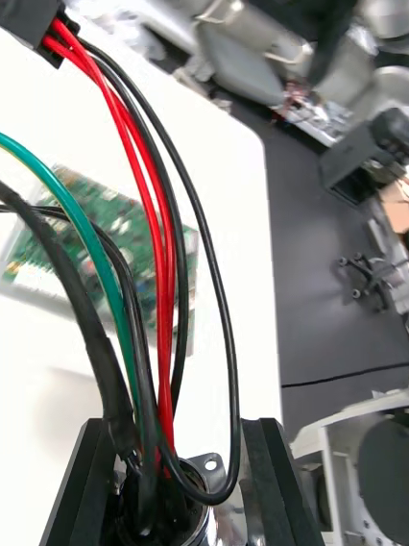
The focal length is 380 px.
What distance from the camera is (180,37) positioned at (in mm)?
2285

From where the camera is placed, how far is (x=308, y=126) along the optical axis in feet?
9.41

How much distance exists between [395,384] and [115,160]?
232.4 centimetres

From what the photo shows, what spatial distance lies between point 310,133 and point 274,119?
31.1 centimetres

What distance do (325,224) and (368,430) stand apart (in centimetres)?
247.2

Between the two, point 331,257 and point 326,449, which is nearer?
point 326,449

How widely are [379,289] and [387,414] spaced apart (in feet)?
8.47

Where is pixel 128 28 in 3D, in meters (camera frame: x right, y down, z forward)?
(-0.427, -1.372, 2.035)

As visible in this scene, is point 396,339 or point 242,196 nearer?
point 242,196

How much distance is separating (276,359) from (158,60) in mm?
2170

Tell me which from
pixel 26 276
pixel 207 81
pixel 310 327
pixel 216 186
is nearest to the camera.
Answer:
pixel 26 276

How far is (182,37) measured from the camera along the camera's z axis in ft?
7.52

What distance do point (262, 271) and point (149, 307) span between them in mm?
412

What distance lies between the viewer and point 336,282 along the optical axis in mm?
2447

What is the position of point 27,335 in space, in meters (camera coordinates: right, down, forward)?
(-0.200, 0.071, 0.420)

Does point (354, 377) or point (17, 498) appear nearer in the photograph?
point (17, 498)

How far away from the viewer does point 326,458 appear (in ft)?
1.58

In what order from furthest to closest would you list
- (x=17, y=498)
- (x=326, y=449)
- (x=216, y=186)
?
(x=216, y=186), (x=326, y=449), (x=17, y=498)

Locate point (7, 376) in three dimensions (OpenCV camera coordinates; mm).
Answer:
(-207, 108, 389)

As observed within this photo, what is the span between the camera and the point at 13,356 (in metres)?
0.40

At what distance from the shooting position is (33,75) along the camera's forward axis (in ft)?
2.06

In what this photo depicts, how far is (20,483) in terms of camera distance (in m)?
0.35

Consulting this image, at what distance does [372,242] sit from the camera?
120.32 inches
